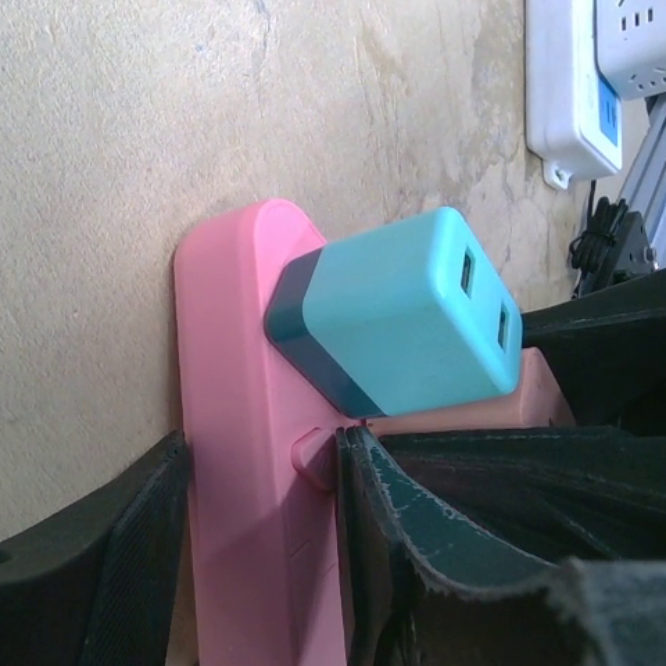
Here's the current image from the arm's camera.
**Which of the teal charger or the pink socket strip would come nearer the other if slid rightward in the camera's view?**
the pink socket strip

**If you listed the objects in the order a Hebrew reader scans a line, which comes first, the teal charger or the pink socket strip?**
the teal charger

